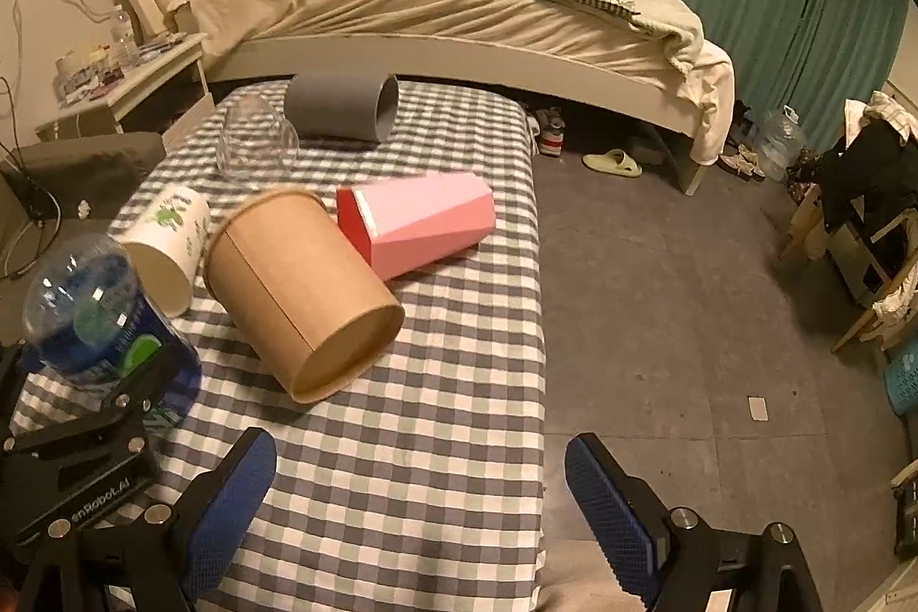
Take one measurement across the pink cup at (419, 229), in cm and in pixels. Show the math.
True size ~ 5.8 cm
Edge pixels: (408, 177), (427, 265)
Size in the image = sqrt((427 - 408)**2 + (265 - 177)**2) = 90 px
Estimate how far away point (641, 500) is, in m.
0.075
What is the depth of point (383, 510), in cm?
18.7
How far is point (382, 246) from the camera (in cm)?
22.1
